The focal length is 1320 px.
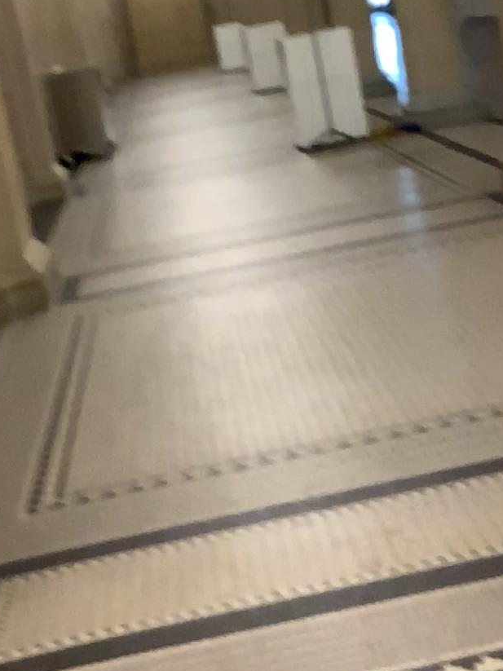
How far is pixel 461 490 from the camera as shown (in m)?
3.54

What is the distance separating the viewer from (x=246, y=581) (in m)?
3.26

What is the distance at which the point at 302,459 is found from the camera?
13.1 ft

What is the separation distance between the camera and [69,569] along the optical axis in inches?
139

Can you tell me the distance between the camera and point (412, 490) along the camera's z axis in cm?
360

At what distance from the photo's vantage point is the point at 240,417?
448 cm
